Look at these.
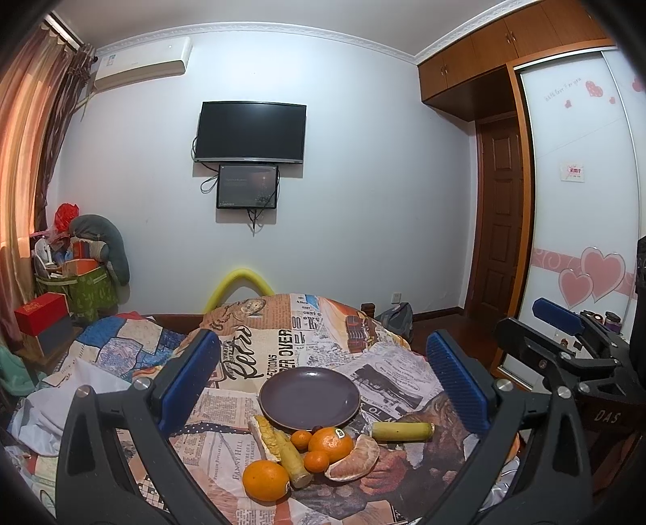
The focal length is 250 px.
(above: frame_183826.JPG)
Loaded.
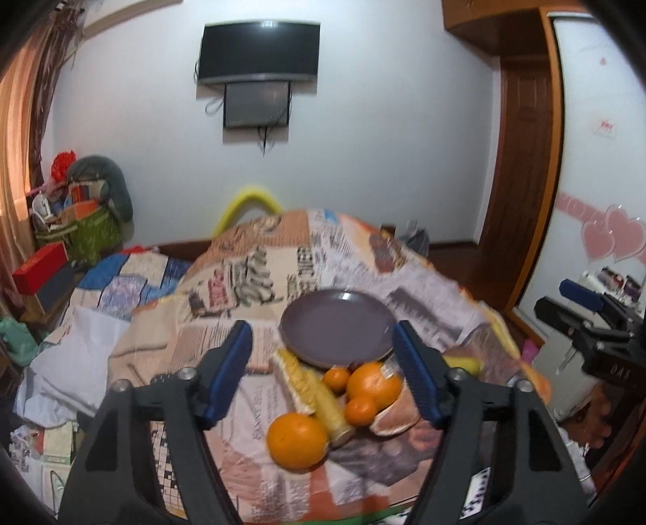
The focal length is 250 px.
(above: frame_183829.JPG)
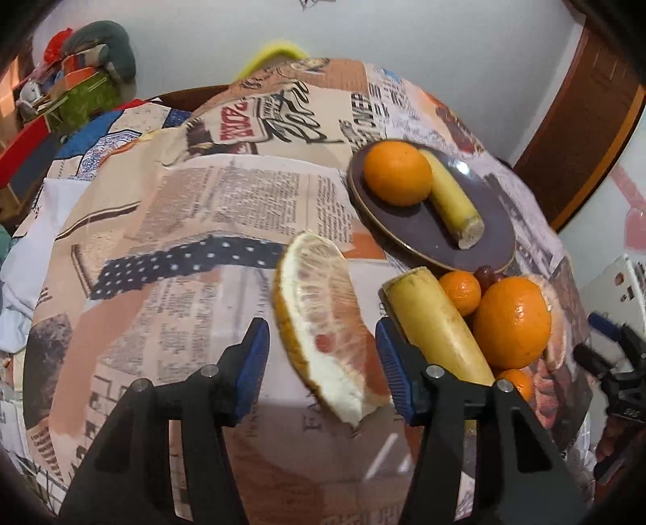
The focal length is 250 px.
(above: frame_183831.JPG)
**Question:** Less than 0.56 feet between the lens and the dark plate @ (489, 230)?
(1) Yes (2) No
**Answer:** (2)

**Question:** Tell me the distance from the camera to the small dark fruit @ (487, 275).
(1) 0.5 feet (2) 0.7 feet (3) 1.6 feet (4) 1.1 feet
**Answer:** (1)

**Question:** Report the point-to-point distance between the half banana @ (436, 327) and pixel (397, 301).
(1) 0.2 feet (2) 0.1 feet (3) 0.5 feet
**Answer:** (2)

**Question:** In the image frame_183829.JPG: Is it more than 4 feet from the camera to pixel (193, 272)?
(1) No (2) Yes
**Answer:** (1)

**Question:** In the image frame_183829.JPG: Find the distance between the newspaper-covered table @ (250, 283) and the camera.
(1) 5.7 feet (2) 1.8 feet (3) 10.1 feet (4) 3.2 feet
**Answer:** (2)

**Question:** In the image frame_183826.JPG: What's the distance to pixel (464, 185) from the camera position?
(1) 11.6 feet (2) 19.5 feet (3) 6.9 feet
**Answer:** (3)

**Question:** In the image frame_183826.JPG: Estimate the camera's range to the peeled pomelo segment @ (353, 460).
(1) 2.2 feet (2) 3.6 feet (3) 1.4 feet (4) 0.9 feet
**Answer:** (4)

